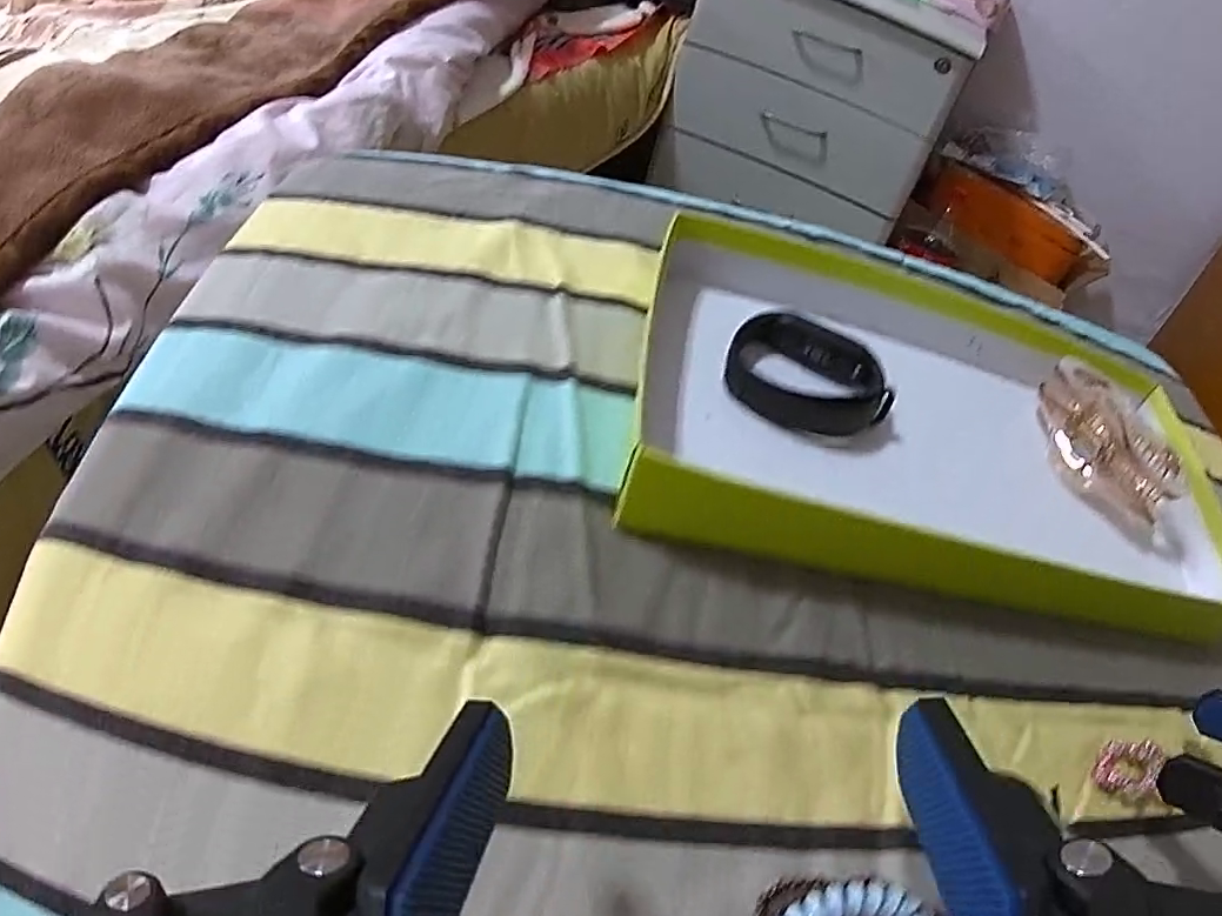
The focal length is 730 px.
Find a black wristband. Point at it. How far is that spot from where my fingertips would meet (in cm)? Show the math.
Where the fingertips would meet: at (700, 712), depth ~ 13.1 cm
Black wristband: at (819, 348), depth ~ 28.7 cm
Ahead = object depth - fingertip depth = 28.7 - 13.1 = 15.6 cm
Right of the fingertips ~ 4.8 cm
Down from the fingertips ~ -10.6 cm
Total distance = sqrt(ahead**2 + right**2 + down**2) = sqrt(15.6**2 + 4.8**2 + (-10.6)**2) = 19.5 cm
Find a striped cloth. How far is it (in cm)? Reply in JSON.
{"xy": [335, 517], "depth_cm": 19.7}
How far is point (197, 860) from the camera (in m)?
0.129
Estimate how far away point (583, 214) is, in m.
0.330
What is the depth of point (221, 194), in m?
0.371
